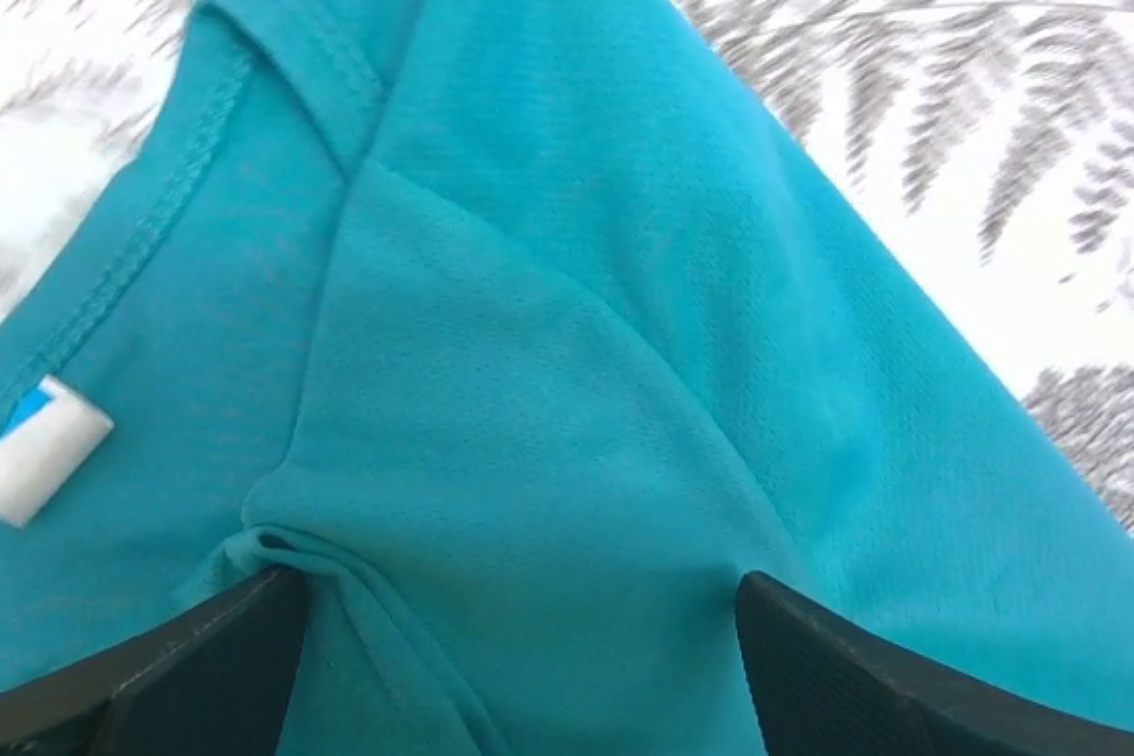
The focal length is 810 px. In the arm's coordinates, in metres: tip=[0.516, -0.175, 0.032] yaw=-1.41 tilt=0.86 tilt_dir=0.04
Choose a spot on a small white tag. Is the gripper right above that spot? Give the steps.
Small white tag: pixel (54, 430)
Going straight down, the gripper lands at: (515, 588)
Error right in the image ≈ -0.080 m
Error up in the image ≈ 0.028 m
Image right, in the arm's axes = (cos(yaw), sin(yaw)) = (cos(-1.41), sin(-1.41)) = (0.160, -0.987)
Image up, in the arm's axes = (-sin(yaw), cos(yaw)) = (0.987, 0.160)
Move = error right × image right + error up × image up = -0.080 × (0.160, -0.987) + 0.028 × (0.987, 0.160) = (0.015, 0.083) m
Goal = tip + move = (0.516, -0.175) + (0.015, 0.083) = (0.531, -0.092) m
Length of the move = √(0.015² + 0.083²) = 0.084 m
Lined up (within 0.02 m)? 0.084 ≥ 0.02, so no
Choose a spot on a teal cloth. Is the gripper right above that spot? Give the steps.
Teal cloth: pixel (467, 312)
Going straight down, the gripper lands at: (515, 588)
Error right in the image ≈ -0.009 m
Error up in the image ≈ 0.048 m
Image right, in the arm's axes = (cos(yaw), sin(yaw)) = (cos(-1.41), sin(-1.41)) = (0.160, -0.987)
Image up, in the arm's axes = (-sin(yaw), cos(yaw)) = (0.987, 0.160)
Move = error right × image right + error up × image up = -0.009 × (0.160, -0.987) + 0.048 × (0.987, 0.160) = (0.046, 0.017) m
Goal = tip + move = (0.516, -0.175) + (0.046, 0.017) = (0.562, -0.158) m
Length of the move = √(0.046² + 0.017²) = 0.049 m
Lined up (within 0.02 m)? 0.049 ≥ 0.02, so no
